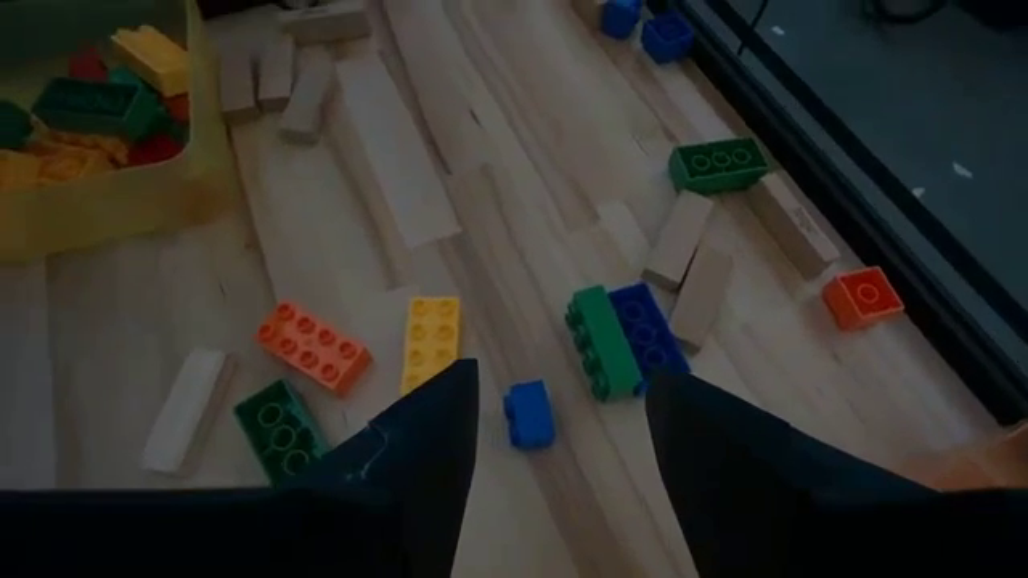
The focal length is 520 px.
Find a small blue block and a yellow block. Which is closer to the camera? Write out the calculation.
Small blue block: pixel (526, 400), depth ≈ 28.8 cm
Yellow block: pixel (155, 56), depth ≈ 37.7 cm
Compare the depths: 28.8 < 37.7
Closer to the camera: small blue block
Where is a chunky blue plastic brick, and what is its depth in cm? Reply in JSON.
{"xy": [644, 326], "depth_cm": 31.9}
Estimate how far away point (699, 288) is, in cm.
34.2
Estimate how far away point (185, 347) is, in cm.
33.0
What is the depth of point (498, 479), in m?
0.299
